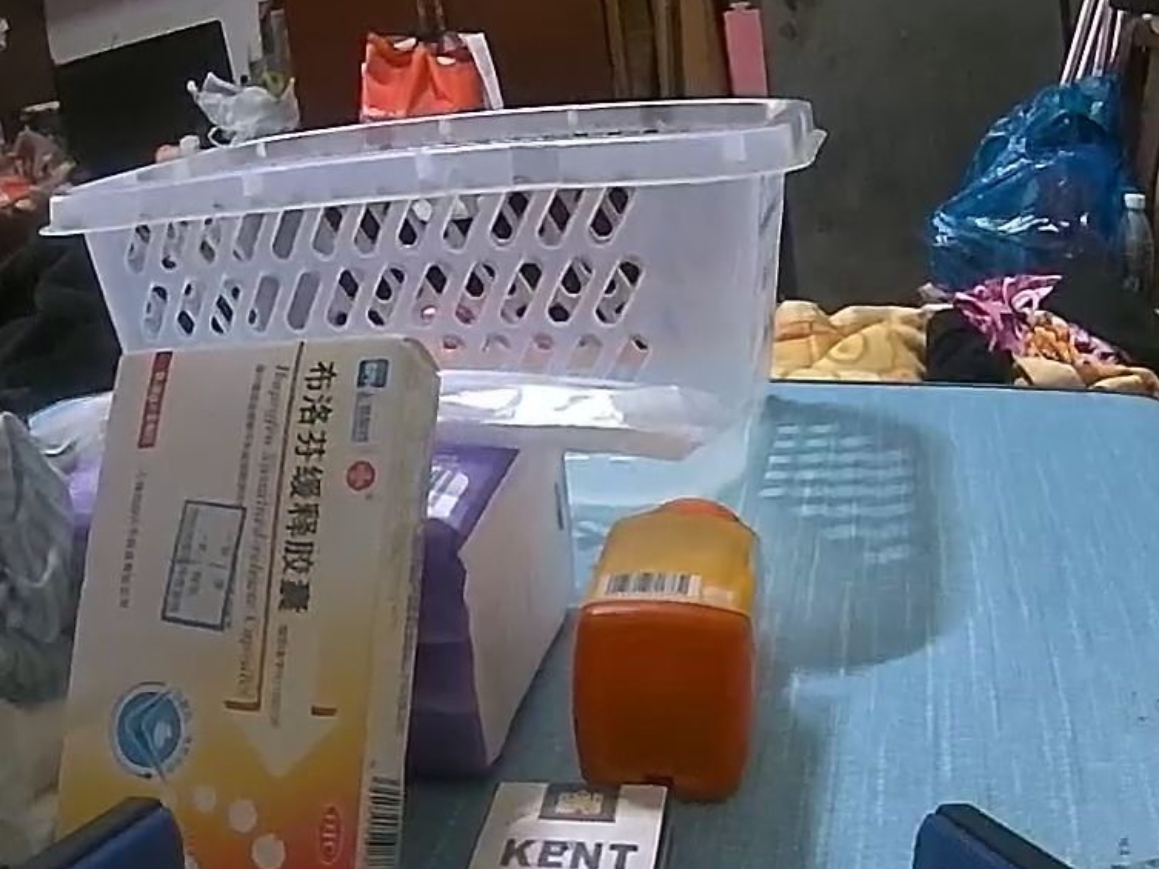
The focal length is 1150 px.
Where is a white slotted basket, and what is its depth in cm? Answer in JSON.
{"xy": [445, 266], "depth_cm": 36.3}
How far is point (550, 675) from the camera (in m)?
0.296
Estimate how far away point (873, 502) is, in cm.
37.6
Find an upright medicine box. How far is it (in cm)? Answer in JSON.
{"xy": [260, 651], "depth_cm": 20.9}
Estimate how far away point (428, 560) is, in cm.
23.3
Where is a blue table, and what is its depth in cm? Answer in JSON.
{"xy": [1030, 620], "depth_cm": 29.8}
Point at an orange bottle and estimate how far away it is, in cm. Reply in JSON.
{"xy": [668, 651], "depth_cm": 22.8}
